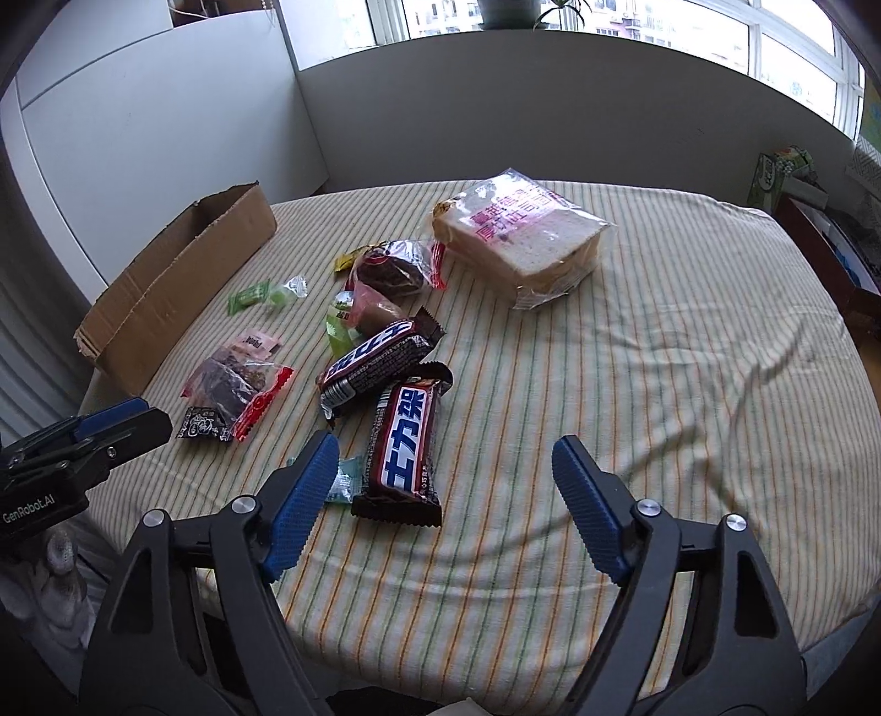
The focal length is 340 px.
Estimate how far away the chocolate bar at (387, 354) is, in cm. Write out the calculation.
Physical span ≈ 7.4 cm
Endpoints: (320, 400), (436, 322)
Span in the image = √((436 − 320)² + (400 − 322)²) = 140 px
Depth = focal length × physical span ÷ span in the image = 340 × 7.4 ÷ 140 = 18.0 cm
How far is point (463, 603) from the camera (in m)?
0.109
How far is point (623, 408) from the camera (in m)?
0.151
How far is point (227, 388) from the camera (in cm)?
17.7
